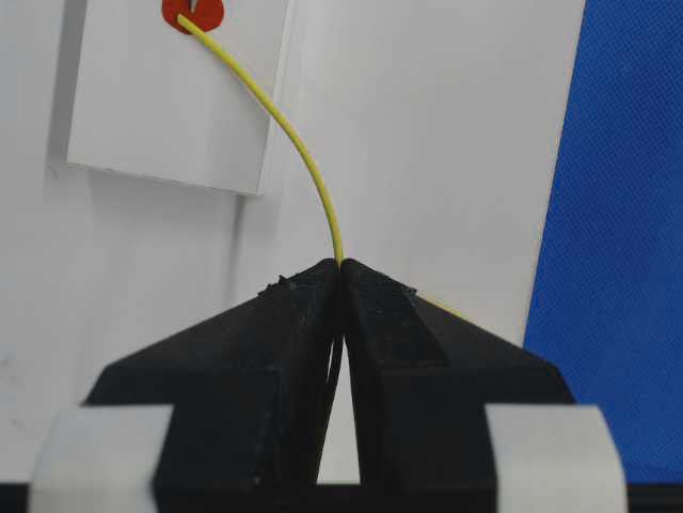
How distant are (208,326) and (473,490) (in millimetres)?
49

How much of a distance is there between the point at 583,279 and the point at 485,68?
76 millimetres

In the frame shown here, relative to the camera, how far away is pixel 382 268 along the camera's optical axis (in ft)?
0.720

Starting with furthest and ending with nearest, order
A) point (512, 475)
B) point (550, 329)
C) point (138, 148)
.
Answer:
point (550, 329) → point (138, 148) → point (512, 475)

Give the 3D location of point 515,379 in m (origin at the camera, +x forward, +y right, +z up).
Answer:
(0.075, 0.021, -0.014)

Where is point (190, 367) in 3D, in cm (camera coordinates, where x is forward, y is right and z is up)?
(7.8, -1.6, -1.3)

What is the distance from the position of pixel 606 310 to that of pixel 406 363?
16.5 cm

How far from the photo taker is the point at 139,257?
0.212m

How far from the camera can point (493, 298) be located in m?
0.224

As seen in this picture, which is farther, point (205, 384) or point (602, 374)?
point (602, 374)

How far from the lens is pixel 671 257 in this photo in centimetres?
22.5

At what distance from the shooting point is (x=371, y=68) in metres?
0.214

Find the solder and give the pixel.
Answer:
(307, 160)

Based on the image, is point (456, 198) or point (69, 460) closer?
point (69, 460)

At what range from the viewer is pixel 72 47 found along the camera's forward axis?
206 millimetres

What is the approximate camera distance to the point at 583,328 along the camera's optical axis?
8.92 inches

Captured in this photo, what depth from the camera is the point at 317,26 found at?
0.695 ft

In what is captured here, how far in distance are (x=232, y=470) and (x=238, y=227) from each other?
155 mm
